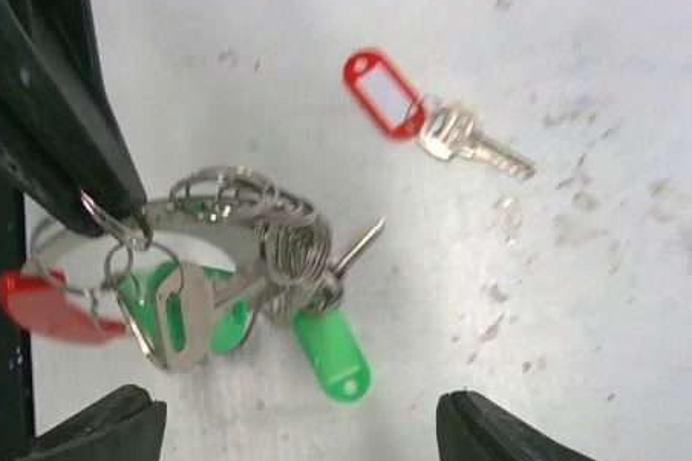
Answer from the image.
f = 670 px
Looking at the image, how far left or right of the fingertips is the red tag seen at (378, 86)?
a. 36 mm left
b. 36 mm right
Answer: b
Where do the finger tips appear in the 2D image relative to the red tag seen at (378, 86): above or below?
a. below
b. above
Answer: a
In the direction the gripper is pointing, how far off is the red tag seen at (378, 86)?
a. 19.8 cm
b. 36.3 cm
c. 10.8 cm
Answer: a
